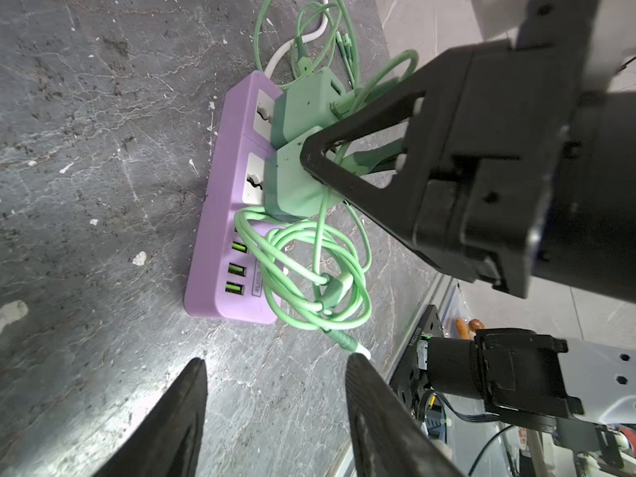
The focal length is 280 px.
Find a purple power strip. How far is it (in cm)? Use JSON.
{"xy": [208, 299], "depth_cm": 14.4}
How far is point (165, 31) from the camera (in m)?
0.18
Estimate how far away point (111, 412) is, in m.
0.13
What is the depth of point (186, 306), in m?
0.16
